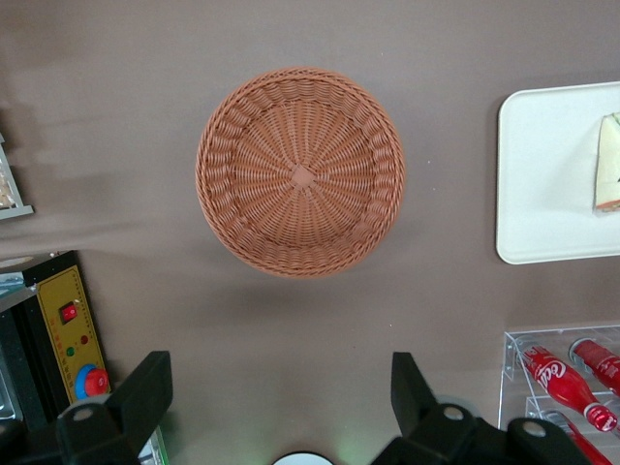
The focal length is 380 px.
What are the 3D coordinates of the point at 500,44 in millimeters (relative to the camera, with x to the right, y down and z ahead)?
(271, -280, 540)

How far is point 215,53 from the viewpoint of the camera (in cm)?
54.2

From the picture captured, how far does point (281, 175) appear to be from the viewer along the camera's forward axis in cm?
56.8

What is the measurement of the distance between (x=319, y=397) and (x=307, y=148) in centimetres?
43.2

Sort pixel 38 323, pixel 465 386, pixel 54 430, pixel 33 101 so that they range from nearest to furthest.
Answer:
1. pixel 54 430
2. pixel 38 323
3. pixel 33 101
4. pixel 465 386

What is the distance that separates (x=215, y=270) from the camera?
2.017 ft

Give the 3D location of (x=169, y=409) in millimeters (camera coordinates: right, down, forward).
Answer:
(-259, 309, 673)

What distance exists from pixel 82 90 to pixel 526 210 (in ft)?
2.305

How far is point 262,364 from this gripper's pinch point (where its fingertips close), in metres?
0.524

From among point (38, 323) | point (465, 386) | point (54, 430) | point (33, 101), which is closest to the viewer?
point (54, 430)

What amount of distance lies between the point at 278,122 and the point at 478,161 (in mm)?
310

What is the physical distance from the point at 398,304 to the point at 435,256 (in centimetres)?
10.1

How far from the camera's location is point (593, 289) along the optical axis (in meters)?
0.624

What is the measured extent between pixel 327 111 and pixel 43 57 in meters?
0.420

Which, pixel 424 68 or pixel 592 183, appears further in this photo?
pixel 592 183

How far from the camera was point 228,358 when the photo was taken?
65.1 cm

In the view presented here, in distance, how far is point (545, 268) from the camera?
61.6 centimetres

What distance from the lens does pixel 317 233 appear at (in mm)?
587

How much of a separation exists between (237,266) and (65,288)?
25.6cm

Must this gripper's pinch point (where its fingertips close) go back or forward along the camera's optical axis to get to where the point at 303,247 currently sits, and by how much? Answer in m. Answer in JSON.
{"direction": "forward", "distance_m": 0.425}

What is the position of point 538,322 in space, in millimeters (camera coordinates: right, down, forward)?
(385, 144, 637)

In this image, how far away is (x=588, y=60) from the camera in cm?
54.5

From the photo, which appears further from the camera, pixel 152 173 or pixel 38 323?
pixel 152 173

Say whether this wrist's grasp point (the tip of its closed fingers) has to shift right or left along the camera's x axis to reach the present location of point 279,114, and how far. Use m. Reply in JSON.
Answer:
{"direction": "left", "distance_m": 0.036}

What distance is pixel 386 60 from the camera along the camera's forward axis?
544 millimetres

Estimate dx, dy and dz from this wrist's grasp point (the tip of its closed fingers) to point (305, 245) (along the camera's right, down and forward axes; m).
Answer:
(0.001, -0.040, 0.426)
